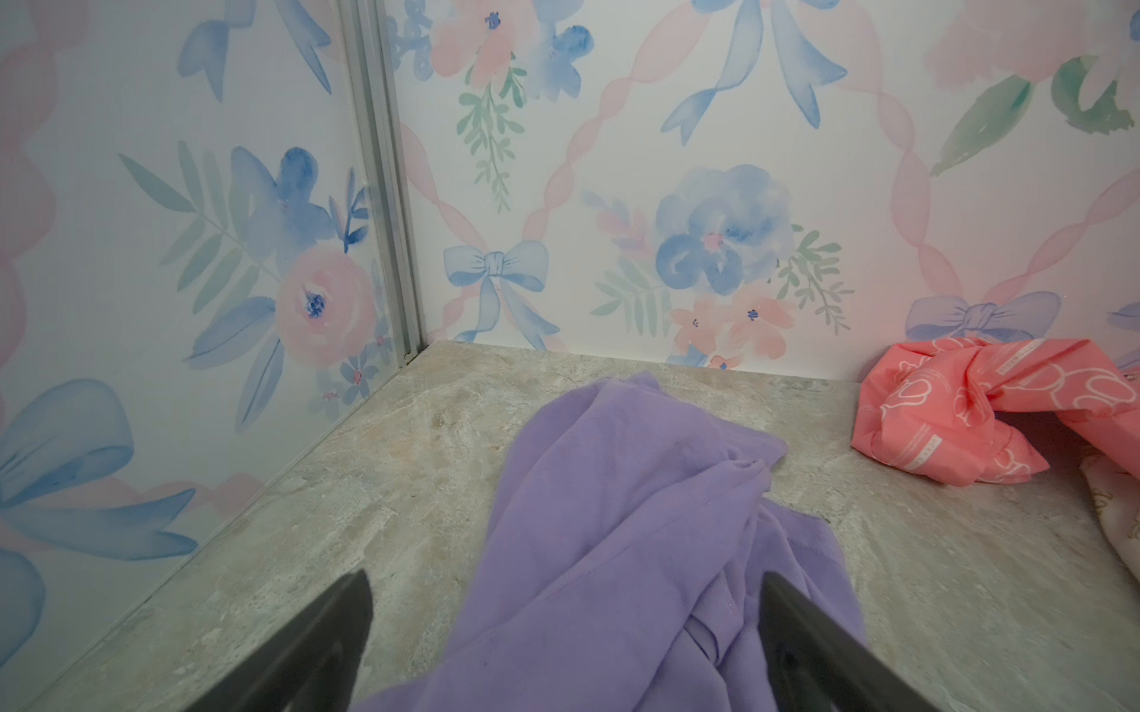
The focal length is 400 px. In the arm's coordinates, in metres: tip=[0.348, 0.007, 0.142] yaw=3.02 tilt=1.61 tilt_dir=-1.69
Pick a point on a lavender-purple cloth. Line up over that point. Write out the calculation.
Lavender-purple cloth: at (639, 532)
Going straight down, the gripper lands: below the image
Offset right in the image ≈ 0.043 m
Offset up in the image ≈ 0.091 m
Image right, in the arm's axes = (cos(yaw), sin(yaw)) = (cos(3.02), sin(3.02)) = (-0.993, 0.121)
Image up, in the arm's axes = (-sin(yaw), cos(yaw)) = (-0.121, -0.993)
Move = offset right × image right + offset up × image up = 0.043 × (-0.993, 0.121) + 0.091 × (-0.121, -0.993) = (-0.054, -0.085) m
Target = tip + move = (0.348, 0.007) + (-0.054, -0.085) = (0.294, -0.078) m
Length of the move = √((-0.054)² + (-0.085)²) = 0.101 m
Lined up already (within 0.02 m)? 0.101 ≥ 0.02, so no
